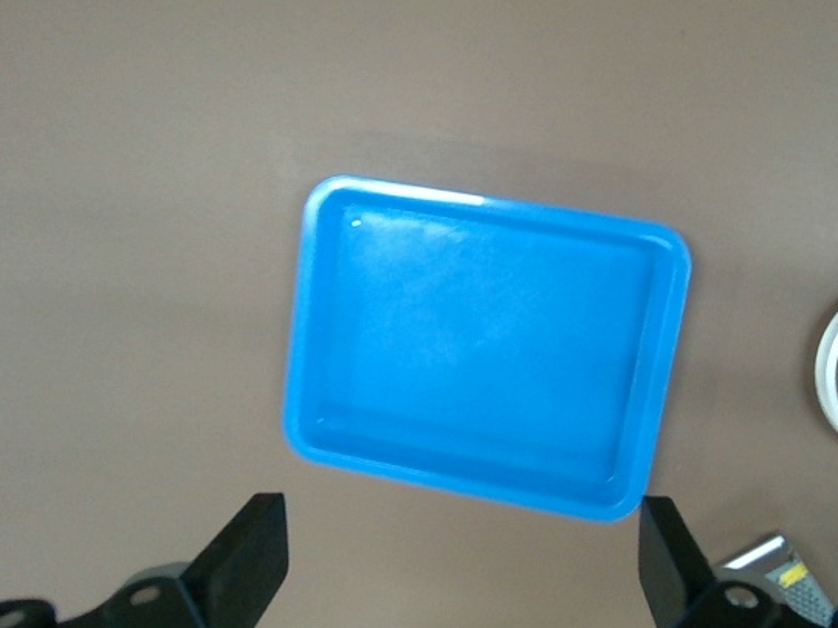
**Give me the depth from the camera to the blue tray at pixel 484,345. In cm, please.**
54.7 centimeters.

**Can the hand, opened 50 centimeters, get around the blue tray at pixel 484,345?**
Yes.

